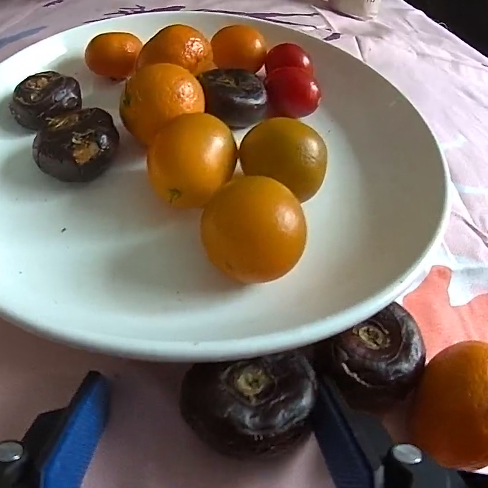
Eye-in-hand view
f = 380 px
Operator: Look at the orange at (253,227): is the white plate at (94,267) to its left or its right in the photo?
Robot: Left
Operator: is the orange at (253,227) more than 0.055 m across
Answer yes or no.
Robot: No
